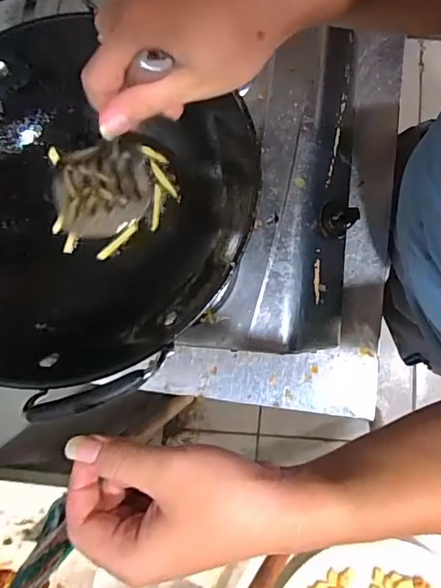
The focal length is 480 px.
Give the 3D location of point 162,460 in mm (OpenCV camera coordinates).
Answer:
(-25, 84, 314)

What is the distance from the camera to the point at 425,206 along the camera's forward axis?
0.37 m

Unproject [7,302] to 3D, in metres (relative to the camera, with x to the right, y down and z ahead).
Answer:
(-0.176, -0.007, 0.493)

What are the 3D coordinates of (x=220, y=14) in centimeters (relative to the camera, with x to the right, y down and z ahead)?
(-0.1, -15.2, 23.5)

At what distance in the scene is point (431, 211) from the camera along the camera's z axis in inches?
13.91

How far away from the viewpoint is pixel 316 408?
0.61 meters

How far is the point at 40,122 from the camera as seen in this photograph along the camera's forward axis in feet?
1.61

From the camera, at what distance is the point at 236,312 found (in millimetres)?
499

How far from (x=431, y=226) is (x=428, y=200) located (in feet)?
0.07

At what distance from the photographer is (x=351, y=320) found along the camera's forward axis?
0.58 meters

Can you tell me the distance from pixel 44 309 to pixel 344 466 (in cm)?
30.6

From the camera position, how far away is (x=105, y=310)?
505mm

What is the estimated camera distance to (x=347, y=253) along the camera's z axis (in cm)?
58.1

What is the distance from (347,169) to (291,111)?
0.10 m

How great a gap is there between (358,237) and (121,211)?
28.0cm

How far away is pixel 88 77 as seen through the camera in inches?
10.63
